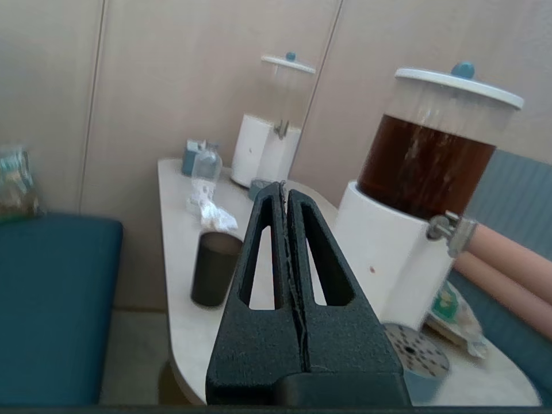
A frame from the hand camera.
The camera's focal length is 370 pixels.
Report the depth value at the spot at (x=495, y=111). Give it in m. About 0.59 metres.
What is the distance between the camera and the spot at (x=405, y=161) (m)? About 0.60 metres.
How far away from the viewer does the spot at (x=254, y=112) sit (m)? About 1.55 metres.
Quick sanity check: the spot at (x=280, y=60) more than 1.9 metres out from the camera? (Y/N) N.
